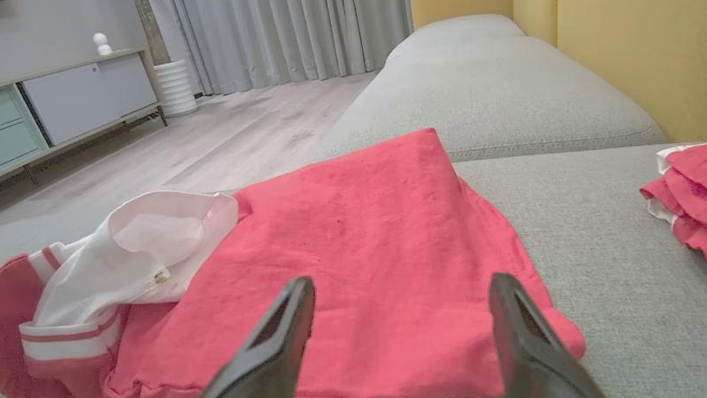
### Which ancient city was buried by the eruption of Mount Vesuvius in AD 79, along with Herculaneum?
Pompeii

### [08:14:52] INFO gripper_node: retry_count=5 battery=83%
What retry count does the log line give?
5

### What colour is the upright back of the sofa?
The back of the sofa is yellow.

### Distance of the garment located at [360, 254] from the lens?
0.26m

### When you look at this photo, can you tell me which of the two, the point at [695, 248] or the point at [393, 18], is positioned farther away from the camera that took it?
the point at [393, 18]

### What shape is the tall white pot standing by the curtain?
It is roughly cylindrical, with ridges around it.

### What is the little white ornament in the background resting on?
It is on top of the low cabinet.

